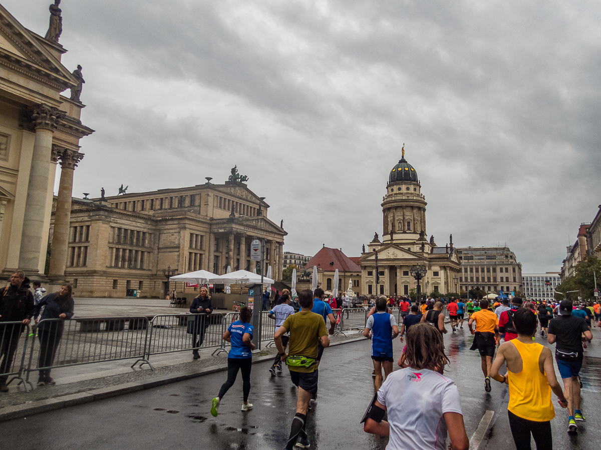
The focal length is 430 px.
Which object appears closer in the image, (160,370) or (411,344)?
(411,344)

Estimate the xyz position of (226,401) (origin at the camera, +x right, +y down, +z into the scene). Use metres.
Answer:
(-1.29, 3.06, 7.38)

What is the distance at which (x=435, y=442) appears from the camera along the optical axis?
2.49 metres

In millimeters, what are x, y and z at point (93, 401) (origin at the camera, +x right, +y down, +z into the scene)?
(-3525, 3014, 7258)

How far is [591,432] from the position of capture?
19.6ft

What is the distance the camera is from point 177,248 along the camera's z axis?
65188mm

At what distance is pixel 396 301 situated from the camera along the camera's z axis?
57625 millimetres

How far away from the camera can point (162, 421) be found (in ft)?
20.2

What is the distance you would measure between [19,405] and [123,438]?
230 cm

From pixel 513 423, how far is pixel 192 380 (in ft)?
22.5

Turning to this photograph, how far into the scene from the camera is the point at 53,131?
2164cm

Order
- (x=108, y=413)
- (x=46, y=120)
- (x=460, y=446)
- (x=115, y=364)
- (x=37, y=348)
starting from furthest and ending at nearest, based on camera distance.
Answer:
(x=46, y=120)
(x=115, y=364)
(x=37, y=348)
(x=108, y=413)
(x=460, y=446)

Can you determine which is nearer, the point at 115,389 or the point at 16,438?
the point at 16,438

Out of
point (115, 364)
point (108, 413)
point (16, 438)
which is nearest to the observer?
point (16, 438)

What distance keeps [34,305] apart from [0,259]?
16.3 metres

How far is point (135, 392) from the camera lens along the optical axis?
312 inches

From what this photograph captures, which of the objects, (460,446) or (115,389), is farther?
(115,389)

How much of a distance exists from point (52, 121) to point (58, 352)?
56.4 ft

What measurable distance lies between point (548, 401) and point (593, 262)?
57999 mm

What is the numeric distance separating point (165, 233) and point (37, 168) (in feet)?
155

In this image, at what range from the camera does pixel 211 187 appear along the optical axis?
74062mm

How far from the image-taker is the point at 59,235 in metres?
25.0

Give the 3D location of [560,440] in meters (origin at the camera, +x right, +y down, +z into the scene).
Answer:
(3.40, 2.83, 5.59)
